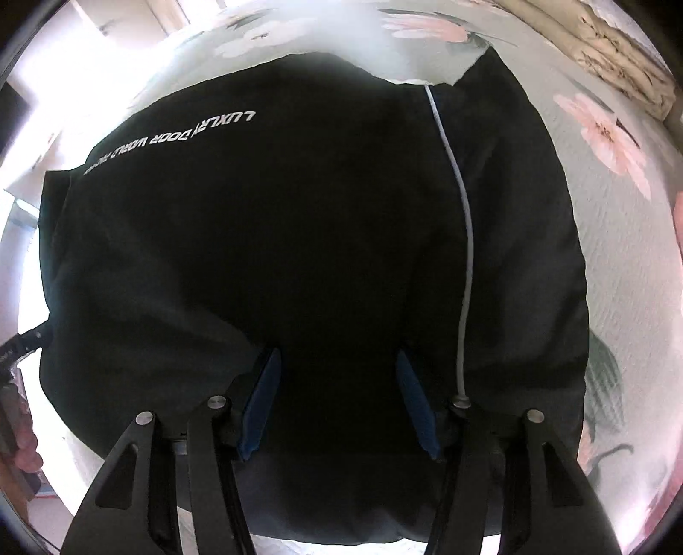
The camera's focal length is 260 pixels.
lens-to-point at (x=438, y=119) distance	13.4 centimetres.
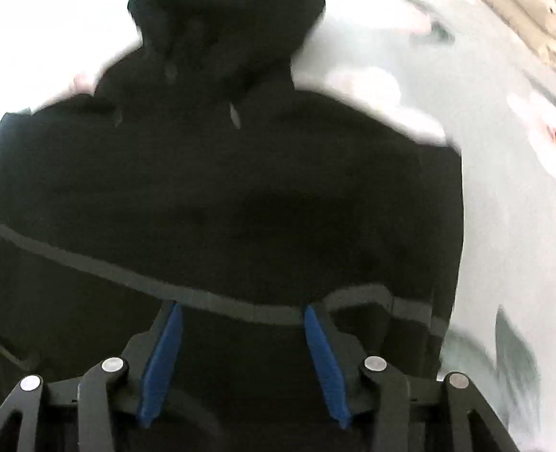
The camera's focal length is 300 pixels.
lens-to-point at (x=387, y=389) distance	6.5 centimetres.
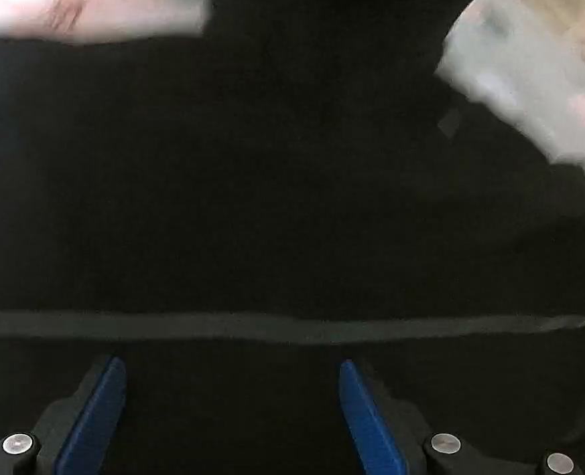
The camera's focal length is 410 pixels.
lens-to-point at (x=456, y=300) distance	19.3 centimetres.
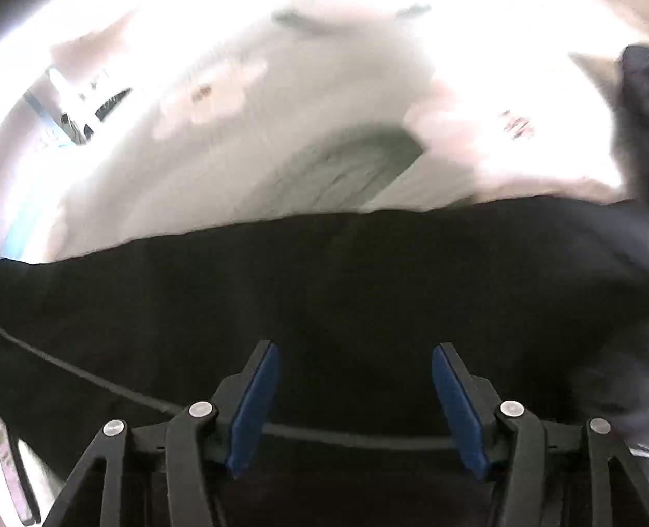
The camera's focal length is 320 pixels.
lens-to-point at (x=509, y=433) distance	6.4 centimetres.
